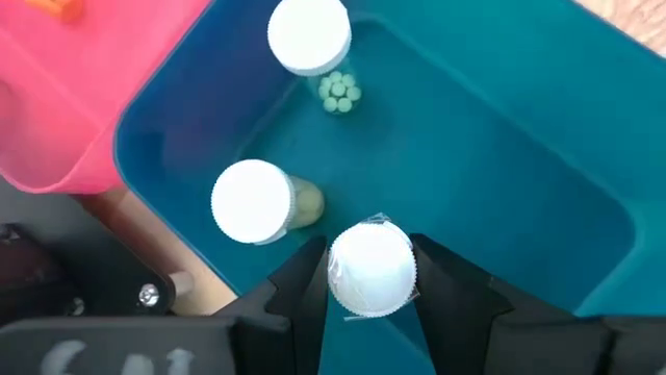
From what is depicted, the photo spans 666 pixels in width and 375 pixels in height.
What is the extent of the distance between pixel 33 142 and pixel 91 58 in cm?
7.8

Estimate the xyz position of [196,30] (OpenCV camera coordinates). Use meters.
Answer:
(-0.047, -0.053, 0.112)

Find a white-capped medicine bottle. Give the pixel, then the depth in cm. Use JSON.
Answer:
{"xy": [372, 268], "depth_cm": 9.1}

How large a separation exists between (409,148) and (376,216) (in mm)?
36

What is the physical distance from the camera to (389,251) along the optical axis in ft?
0.300

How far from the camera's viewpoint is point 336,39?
0.103 metres

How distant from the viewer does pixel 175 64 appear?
0.114m

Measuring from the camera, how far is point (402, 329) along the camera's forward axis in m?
0.159

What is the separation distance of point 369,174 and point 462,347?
0.343 ft

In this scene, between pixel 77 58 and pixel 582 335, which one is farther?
pixel 77 58

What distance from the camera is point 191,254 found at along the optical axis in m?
0.179

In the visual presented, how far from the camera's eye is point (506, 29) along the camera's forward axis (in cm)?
11.5

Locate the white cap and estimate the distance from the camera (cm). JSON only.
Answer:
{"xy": [358, 297], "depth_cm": 9.0}

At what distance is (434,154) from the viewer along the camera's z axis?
16.0cm

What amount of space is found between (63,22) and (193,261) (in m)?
0.165

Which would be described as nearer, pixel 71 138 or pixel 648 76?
pixel 648 76

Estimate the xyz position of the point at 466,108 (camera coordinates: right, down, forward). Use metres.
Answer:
(0.061, -0.039, 0.158)

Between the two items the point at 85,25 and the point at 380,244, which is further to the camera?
the point at 85,25

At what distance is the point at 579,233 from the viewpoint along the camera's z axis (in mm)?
148
